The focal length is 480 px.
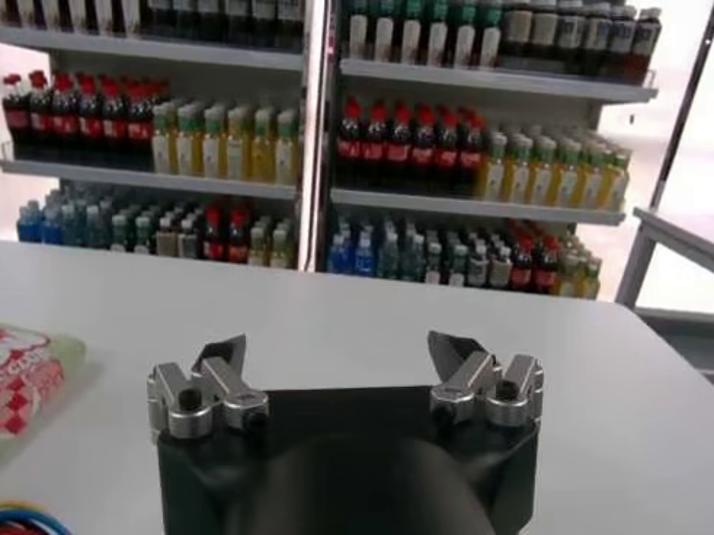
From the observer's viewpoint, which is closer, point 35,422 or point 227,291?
point 35,422

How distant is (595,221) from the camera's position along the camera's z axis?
1451 millimetres

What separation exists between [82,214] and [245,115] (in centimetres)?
62.0

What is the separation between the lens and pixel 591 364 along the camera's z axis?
523 mm

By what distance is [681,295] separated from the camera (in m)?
2.213

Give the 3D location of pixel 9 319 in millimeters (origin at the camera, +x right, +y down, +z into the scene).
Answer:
(-361, 53, 490)

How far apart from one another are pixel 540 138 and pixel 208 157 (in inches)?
38.58

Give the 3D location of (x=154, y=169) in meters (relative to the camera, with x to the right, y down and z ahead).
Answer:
(-0.606, -0.294, 1.435)

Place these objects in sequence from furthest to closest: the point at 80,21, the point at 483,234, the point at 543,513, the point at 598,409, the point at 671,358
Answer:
1. the point at 483,234
2. the point at 80,21
3. the point at 671,358
4. the point at 598,409
5. the point at 543,513

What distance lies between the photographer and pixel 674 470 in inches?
15.27

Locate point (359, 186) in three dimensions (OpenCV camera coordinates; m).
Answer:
(0.008, -0.239, 1.436)

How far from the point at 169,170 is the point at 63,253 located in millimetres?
848

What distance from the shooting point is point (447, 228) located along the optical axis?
1692 millimetres

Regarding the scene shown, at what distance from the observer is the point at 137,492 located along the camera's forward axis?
316 millimetres

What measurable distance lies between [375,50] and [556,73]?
0.521 metres

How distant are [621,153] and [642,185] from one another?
53.0 centimetres

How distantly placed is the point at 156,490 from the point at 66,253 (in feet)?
1.479

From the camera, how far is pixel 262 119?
4.592ft

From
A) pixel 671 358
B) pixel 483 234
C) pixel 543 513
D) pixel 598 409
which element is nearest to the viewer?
pixel 543 513

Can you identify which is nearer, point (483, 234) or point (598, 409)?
point (598, 409)

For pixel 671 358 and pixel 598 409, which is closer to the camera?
pixel 598 409

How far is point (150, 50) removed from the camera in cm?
131.6

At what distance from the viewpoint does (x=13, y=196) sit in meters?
2.214
